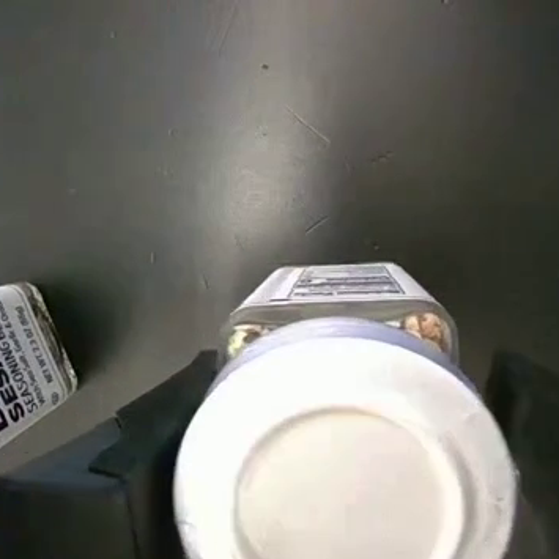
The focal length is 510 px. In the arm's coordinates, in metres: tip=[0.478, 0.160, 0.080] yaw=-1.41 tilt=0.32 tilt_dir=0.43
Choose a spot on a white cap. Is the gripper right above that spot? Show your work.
White cap: at (214, 471)
Where the gripper would land: (357, 378)
Gap right in the image ≈ -0.019 m
Gap up in the image ≈ -0.003 m
Image right, in the arm's axes = (cos(yaw), sin(yaw)) = (cos(-1.41), sin(-1.41)) = (0.160, -0.987)
Image up, in the arm's axes = (-sin(yaw), cos(yaw)) = (0.987, 0.160)
Move = gap right * image right + gap up * image up = -0.019 * (0.160, -0.987) + (-0.003) * (0.987, 0.160) = (-0.006, 0.018) m
New position = tip + move = (0.478, 0.160) + (-0.006, 0.018) = (0.472, 0.178) m
Length of the move = sqrt((-0.006)^2 + 0.018^2) = 0.019 m
Lined up (within 0.02 m)? 0.019 < 0.02, so yes
